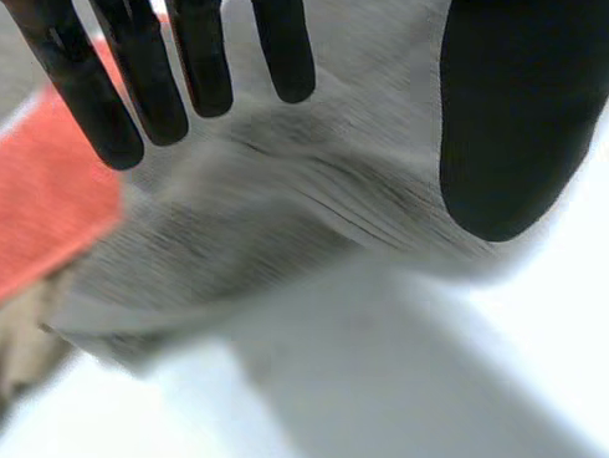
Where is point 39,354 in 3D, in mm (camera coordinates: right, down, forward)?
(-155, 73, 278)

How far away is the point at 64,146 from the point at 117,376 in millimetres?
149

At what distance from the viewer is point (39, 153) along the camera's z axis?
0.983ft

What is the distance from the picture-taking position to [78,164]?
30.0 centimetres

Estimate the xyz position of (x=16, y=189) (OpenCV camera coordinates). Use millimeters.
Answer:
(-180, -24, 291)

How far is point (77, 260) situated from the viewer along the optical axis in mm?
288

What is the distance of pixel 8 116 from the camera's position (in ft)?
2.008

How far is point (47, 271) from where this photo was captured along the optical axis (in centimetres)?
28.2

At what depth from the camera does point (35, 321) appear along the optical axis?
0.279 metres

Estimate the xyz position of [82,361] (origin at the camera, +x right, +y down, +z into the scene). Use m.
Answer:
(-0.126, 0.075, 0.272)

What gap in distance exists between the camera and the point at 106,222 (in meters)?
0.291

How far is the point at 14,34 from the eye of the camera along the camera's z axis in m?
0.574

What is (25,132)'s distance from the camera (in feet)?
1.001
